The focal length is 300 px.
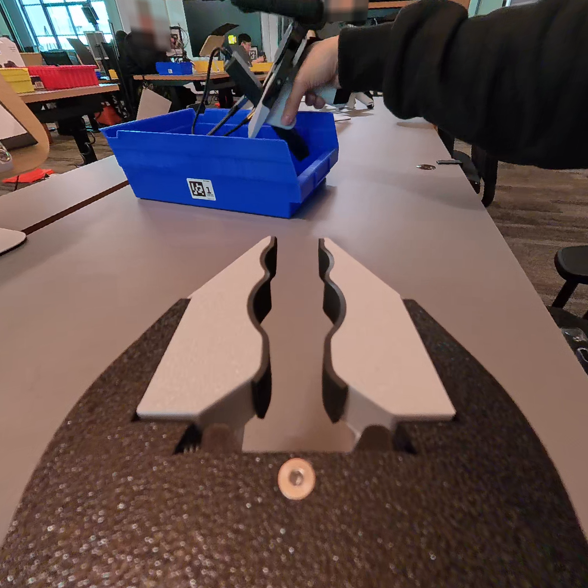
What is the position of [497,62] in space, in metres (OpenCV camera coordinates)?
(0.203, -0.232, 0.280)

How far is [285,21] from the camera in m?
2.009

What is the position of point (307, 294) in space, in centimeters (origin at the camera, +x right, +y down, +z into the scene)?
(1.3, -0.1, 28.1)

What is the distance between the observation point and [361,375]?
0.073 metres

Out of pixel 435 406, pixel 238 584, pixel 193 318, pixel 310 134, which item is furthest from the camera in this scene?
pixel 310 134

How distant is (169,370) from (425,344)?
0.215 ft

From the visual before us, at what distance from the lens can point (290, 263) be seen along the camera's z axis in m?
0.322

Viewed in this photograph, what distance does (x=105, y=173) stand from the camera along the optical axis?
0.583 metres

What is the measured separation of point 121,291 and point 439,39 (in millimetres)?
417

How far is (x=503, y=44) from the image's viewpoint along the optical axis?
27.5cm

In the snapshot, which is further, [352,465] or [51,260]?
[51,260]

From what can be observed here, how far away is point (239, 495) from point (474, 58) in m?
0.414

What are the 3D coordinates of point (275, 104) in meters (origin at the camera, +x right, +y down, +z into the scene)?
(-0.026, -0.273, 0.413)

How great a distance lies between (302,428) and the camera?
18.5 cm

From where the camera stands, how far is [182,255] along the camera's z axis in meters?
0.340

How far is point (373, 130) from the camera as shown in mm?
845

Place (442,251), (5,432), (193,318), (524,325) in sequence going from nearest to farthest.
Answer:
1. (193,318)
2. (5,432)
3. (524,325)
4. (442,251)

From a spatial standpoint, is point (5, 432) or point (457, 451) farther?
point (5, 432)

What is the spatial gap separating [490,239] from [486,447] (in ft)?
1.173

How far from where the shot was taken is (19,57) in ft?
5.696

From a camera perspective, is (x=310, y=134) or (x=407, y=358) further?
(x=310, y=134)

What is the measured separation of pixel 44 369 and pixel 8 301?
0.115 meters

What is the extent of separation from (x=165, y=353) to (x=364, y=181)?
509 millimetres
